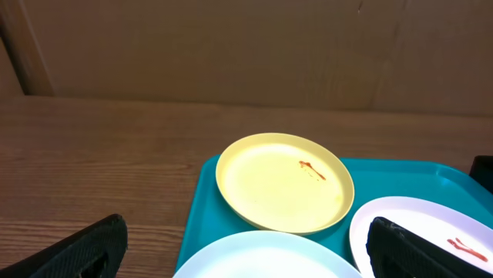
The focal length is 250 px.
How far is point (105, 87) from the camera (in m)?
0.607
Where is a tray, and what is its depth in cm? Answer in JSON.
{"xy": [421, 180], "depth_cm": 39.1}
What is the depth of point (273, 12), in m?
0.516
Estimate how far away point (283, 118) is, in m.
0.566
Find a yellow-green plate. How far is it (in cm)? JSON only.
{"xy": [285, 181], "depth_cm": 36.3}
